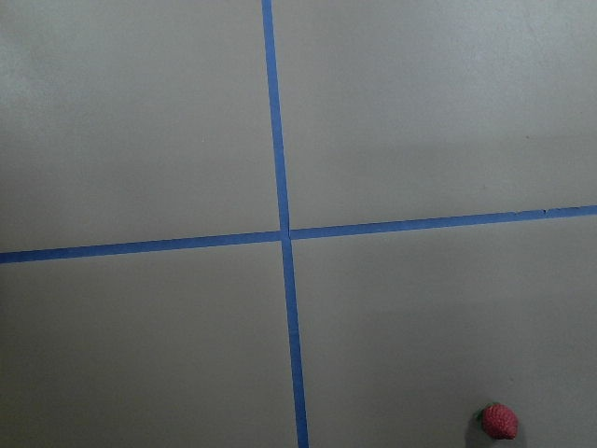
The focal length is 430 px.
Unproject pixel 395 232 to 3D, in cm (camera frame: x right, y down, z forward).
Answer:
(9.6, 0.6, 43.1)

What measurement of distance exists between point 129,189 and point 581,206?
455mm

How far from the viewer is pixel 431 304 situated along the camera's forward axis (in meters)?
0.424

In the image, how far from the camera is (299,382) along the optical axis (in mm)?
410

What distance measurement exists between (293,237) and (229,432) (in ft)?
0.628

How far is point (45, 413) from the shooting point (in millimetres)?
398

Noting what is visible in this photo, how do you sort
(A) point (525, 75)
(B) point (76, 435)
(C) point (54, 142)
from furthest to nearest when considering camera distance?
(A) point (525, 75), (C) point (54, 142), (B) point (76, 435)

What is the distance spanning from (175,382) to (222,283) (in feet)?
0.331

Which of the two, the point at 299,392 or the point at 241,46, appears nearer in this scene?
the point at 299,392

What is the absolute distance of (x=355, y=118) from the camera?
1.449ft

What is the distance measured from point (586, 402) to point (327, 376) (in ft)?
0.838

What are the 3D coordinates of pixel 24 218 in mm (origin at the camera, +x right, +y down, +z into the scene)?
(-264, -7, 416)

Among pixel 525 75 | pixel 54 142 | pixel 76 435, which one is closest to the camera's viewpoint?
pixel 76 435

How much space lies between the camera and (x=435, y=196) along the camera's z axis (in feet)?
1.432

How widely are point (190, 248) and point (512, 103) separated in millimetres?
361

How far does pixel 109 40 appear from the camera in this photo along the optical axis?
439 mm

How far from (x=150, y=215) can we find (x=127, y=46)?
0.175m

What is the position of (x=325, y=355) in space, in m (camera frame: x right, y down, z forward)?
(0.025, 0.123, 0.414)

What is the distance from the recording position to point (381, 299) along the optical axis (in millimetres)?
423

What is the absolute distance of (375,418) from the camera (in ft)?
1.346

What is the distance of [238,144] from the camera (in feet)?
1.421

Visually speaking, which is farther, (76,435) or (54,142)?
(54,142)
